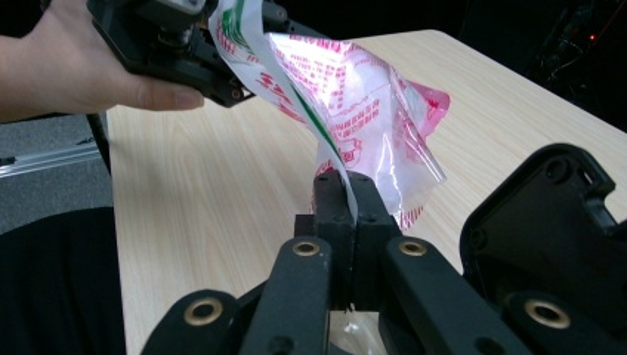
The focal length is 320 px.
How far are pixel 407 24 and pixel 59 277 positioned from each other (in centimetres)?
153.0

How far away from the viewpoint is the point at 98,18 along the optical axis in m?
0.152

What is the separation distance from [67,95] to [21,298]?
0.214 metres

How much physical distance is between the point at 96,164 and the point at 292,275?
1.358 metres

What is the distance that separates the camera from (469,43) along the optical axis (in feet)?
4.764

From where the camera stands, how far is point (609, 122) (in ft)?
4.624

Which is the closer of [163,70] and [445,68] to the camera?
[163,70]

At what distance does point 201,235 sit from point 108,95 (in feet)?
0.419

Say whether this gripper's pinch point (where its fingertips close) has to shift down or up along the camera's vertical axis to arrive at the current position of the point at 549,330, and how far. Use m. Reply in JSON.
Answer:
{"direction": "down", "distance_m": 0.018}

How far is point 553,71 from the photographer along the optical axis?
163.5 centimetres

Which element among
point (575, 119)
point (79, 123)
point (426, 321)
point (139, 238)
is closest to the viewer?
point (426, 321)

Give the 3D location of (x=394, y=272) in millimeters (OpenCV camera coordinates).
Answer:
(17, 20, 67)

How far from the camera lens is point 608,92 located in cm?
144.1

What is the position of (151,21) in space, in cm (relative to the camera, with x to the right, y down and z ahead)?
(-7.8, -7.6, 15.5)

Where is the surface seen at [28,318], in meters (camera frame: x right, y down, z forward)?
(-0.247, 0.123, 0.278)

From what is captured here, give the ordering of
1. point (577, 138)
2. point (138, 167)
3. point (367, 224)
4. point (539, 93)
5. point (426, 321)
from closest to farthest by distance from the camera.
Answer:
point (426, 321) → point (367, 224) → point (138, 167) → point (577, 138) → point (539, 93)

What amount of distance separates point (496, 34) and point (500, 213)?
1.567m

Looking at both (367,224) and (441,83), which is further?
(441,83)

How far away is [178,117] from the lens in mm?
377

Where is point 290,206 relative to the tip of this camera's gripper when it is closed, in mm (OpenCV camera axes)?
(-29, 20, 182)

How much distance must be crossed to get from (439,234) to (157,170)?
0.272 meters

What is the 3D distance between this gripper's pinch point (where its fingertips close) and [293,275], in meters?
0.053

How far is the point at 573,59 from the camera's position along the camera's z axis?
1.597m

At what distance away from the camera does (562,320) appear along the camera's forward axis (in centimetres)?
5.5

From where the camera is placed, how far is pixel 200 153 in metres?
0.336

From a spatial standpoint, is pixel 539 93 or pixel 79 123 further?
pixel 79 123

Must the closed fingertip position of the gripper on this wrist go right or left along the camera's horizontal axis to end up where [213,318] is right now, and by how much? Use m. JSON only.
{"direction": "left", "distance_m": 0.026}
